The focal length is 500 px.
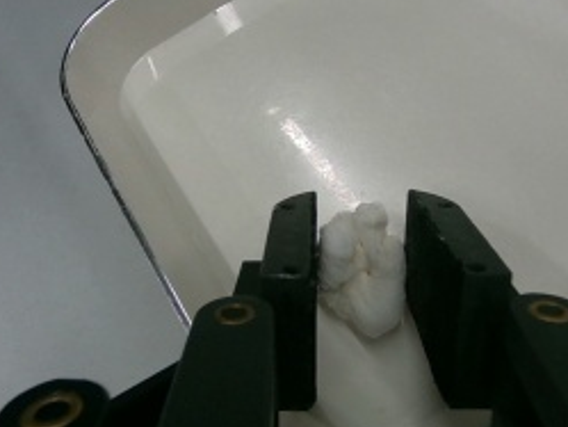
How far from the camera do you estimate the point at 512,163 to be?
11.6cm

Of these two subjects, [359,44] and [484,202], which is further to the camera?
[359,44]

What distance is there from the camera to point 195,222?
12.9cm

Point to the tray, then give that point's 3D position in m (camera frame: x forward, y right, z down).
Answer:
[101, 142], at (0.134, -0.048, -0.019)

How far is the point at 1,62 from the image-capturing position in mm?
176

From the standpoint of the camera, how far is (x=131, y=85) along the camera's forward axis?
0.510ft

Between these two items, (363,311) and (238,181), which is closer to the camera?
(363,311)

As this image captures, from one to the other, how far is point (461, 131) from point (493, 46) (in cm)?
3.0

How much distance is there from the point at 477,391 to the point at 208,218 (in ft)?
0.263

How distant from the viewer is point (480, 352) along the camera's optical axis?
0.218 feet

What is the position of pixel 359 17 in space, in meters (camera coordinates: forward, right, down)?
(0.148, 0.023, -0.060)

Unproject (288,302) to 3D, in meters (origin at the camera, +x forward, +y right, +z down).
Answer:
(0.064, 0.001, 0.011)

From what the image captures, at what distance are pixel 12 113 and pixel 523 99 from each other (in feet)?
0.506

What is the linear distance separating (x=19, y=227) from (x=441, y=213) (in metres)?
0.117

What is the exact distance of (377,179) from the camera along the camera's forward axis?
123 mm

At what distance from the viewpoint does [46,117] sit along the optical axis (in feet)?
0.524

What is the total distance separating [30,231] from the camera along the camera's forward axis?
0.141 metres
